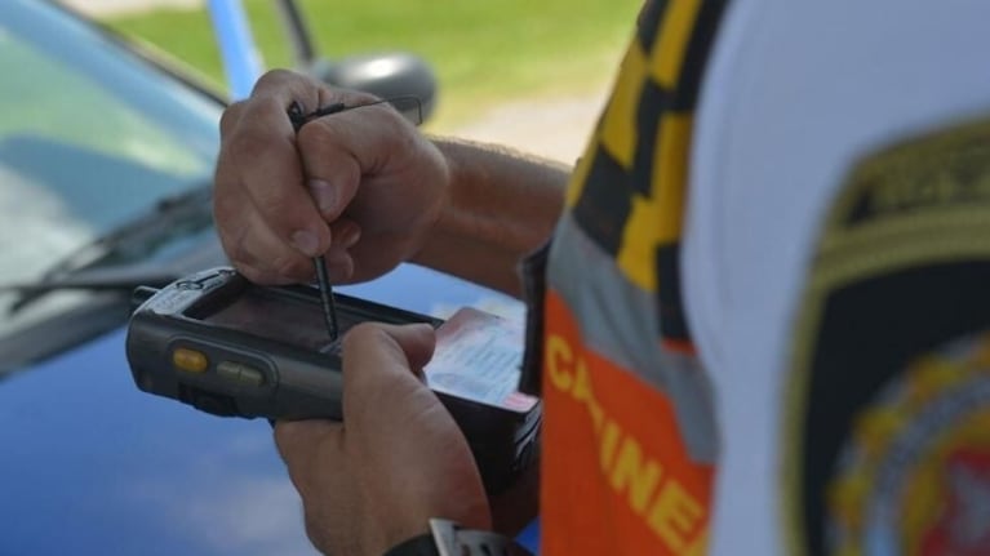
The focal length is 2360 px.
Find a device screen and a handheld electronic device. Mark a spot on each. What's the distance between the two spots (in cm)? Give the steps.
Device screen: pixel (279, 319), depth ≈ 102.8 cm
Handheld electronic device: pixel (301, 360), depth ≈ 97.0 cm
Difference across the image ≈ 2.1 cm
Depth difference = 102.8 − 97.0 = 5.8 cm
Distance = √(difference across the image² + depth difference²) = √(2.1² + 5.8²) = 6.2 cm
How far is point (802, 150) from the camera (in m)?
0.640
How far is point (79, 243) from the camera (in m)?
1.383
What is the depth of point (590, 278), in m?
0.712
